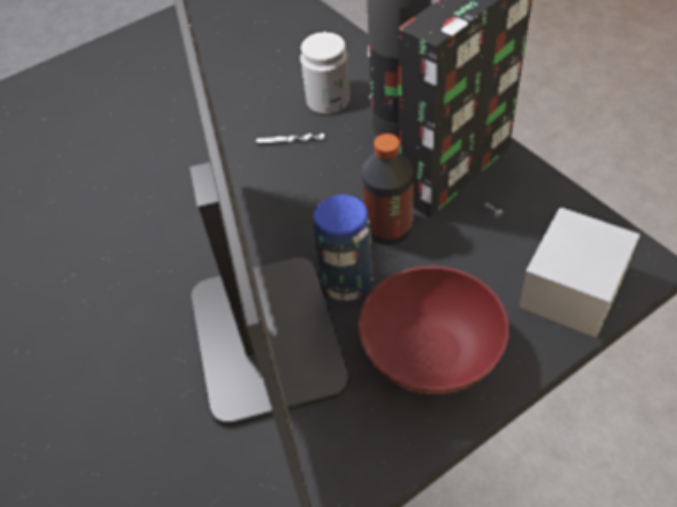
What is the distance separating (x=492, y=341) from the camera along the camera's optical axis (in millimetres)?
870

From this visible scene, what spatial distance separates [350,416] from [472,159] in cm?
41.5

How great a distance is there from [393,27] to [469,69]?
0.14 meters

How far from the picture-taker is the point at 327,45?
44.64 inches

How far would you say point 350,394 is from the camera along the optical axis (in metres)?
0.87

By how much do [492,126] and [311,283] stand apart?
0.34 metres

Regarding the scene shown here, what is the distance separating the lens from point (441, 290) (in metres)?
0.92

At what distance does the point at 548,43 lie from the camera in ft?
9.09

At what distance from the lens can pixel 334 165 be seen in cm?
112.1

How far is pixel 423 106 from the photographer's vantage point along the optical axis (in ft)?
2.96

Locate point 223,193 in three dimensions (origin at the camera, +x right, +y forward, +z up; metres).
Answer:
(-0.075, 0.485, 0.039)

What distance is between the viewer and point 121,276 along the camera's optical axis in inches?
39.77

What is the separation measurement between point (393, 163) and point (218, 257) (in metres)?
0.28

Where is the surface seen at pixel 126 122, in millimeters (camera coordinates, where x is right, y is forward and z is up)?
(-349, 1219, 215)

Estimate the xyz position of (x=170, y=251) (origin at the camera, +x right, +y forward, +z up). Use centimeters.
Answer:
(-23.5, 103.3, 0.2)

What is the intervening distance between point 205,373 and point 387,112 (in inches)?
18.75

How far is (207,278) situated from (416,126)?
13.50 inches

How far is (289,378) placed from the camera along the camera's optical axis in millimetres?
877
